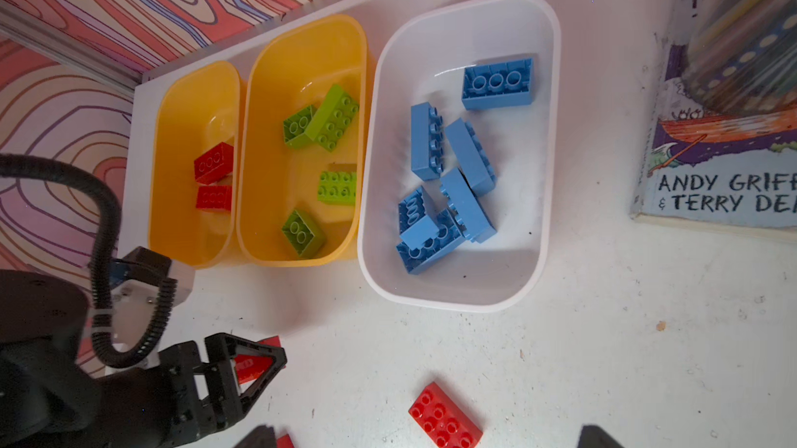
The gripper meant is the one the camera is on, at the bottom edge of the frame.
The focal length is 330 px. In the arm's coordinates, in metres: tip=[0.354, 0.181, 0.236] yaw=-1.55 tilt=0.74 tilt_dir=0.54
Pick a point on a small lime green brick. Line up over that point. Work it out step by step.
Small lime green brick: pixel (339, 108)
Going straight down, the gripper lands at: (520, 354)
Offset right in the image ~ -0.182 m
Offset up in the image ~ 0.251 m
Image right, in the arm's axes = (cos(yaw), sin(yaw)) = (cos(-1.55), sin(-1.55)) = (0.021, -1.000)
Image up, in the arm's axes = (-sin(yaw), cos(yaw)) = (1.000, 0.021)
Move = offset right * image right + offset up * image up = -0.182 * (0.021, -1.000) + 0.251 * (1.000, 0.021) = (0.247, 0.187) m
New position = tip + move = (0.354, 0.181) + (0.247, 0.187) = (0.601, 0.368) m
Length of the move = sqrt(0.247**2 + 0.187**2) = 0.310 m
Lined up before moving (within 0.02 m)? 0.310 >= 0.02, so no
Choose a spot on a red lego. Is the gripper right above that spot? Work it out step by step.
Red lego: pixel (442, 420)
Going straight down, the gripper lands at: (520, 354)
Offset right in the image ~ -0.068 m
Offset up in the image ~ -0.055 m
Image right, in the arm's axes = (cos(yaw), sin(yaw)) = (cos(-1.55), sin(-1.55)) = (0.021, -1.000)
Image up, in the arm's axes = (-sin(yaw), cos(yaw)) = (1.000, 0.021)
Move = offset right * image right + offset up * image up = -0.068 * (0.021, -1.000) + (-0.055) * (1.000, 0.021) = (-0.056, 0.067) m
New position = tip + move = (0.354, 0.181) + (-0.056, 0.067) = (0.298, 0.248) m
Length of the move = sqrt((-0.056)**2 + 0.067**2) = 0.087 m
Lined up (within 0.02 m)? 0.087 >= 0.02, so no
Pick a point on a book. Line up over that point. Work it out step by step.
Book: pixel (795, 173)
Going straight down, the gripper lands at: (520, 354)
Offset right in the image ~ 0.186 m
Offset up in the image ~ 0.121 m
Image right, in the arm's axes = (cos(yaw), sin(yaw)) = (cos(-1.55), sin(-1.55)) = (0.021, -1.000)
Image up, in the arm's axes = (-sin(yaw), cos(yaw)) = (1.000, 0.021)
Move = offset right * image right + offset up * image up = 0.186 * (0.021, -1.000) + 0.121 * (1.000, 0.021) = (0.125, -0.183) m
New position = tip + move = (0.354, 0.181) + (0.125, -0.183) = (0.479, -0.002) m
Length of the move = sqrt(0.125**2 + (-0.183)**2) = 0.222 m
Lined up before moving (within 0.02 m)? 0.222 >= 0.02, so no
